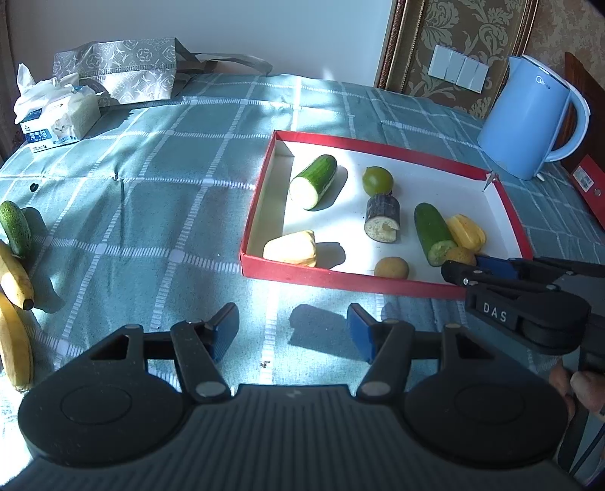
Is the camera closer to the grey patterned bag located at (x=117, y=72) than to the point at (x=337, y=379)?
No.
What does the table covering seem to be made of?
It seems to be made of woven fabric.
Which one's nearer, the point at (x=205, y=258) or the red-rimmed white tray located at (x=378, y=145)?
That's the point at (x=205, y=258).
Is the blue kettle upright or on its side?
The blue kettle is standing upright.
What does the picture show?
A robot gripper's view of a table with a checked blue-green cloth, holding a shallow box of fruit and vegetables, with bananas, a tissue pack, a patterned bag and a blue kettle around it and another black gripper at the right.
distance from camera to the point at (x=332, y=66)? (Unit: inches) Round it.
Roughly 24 in from the viewpoint.
